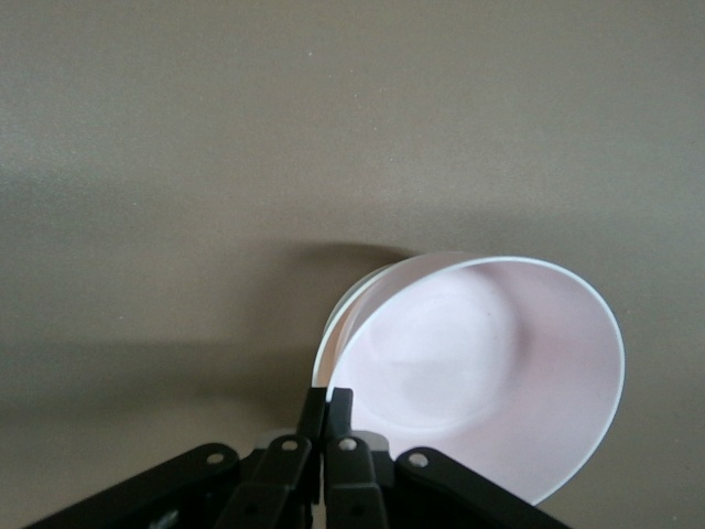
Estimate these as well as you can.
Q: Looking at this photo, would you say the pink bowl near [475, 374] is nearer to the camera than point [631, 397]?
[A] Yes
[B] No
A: A
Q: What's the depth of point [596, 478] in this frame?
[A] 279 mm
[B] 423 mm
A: A
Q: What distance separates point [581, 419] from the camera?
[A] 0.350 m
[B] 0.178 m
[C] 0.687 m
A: B
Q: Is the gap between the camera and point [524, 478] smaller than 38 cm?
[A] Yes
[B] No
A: A
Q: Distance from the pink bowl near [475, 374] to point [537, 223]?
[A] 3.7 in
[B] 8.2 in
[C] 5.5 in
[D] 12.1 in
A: A
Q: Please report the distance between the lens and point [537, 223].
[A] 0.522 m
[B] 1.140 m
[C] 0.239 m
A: C
